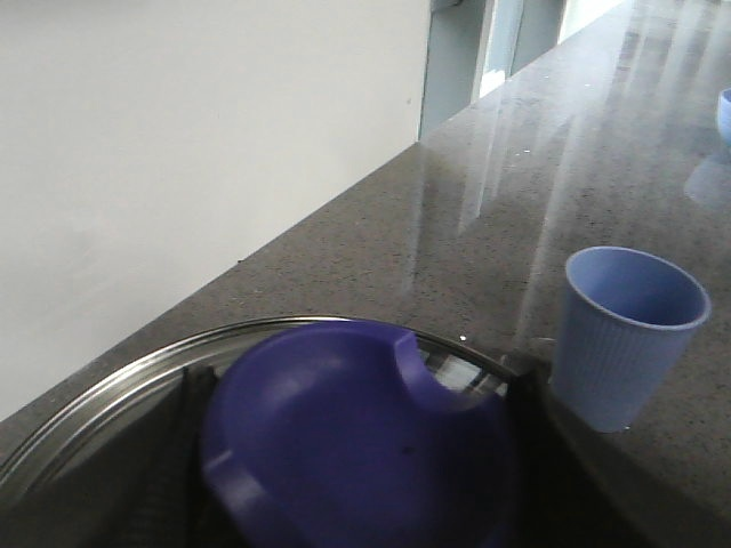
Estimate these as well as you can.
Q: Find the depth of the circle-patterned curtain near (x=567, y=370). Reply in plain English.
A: The camera can't see the circle-patterned curtain from here.
Q: What depth would a depth sensor at the camera report for the spot at (x=648, y=478)? Reply in plain English.
A: The spot at (x=648, y=478) appears at a camera distance of 0.079 metres.
Q: Is the spot at (x=474, y=45) further back in the scene than the pale blue cup near (x=627, y=332)? Return a boolean.
A: true
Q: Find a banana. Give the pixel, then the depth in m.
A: I don't see the banana anywhere in the frame.
